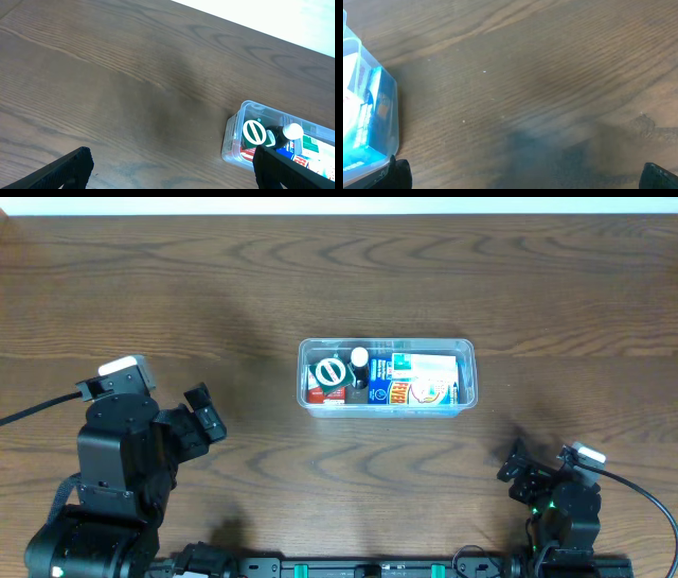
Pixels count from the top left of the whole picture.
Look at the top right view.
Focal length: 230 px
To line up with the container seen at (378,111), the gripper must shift left.
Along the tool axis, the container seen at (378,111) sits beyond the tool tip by 12.2 centimeters.
